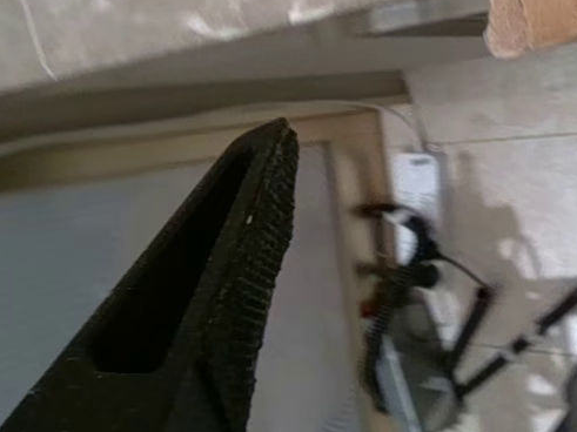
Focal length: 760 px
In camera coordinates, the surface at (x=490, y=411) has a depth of 1.25 m.
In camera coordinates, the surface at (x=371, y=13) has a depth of 0.14 m.
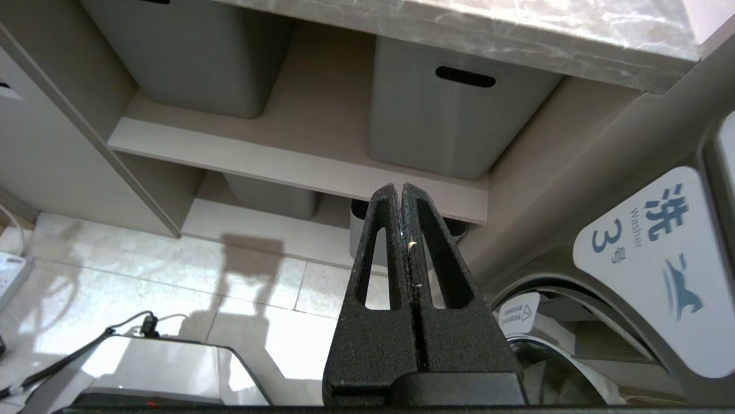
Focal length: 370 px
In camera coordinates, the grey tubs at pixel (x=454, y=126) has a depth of 0.57 m.
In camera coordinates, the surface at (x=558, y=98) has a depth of 0.48 m.
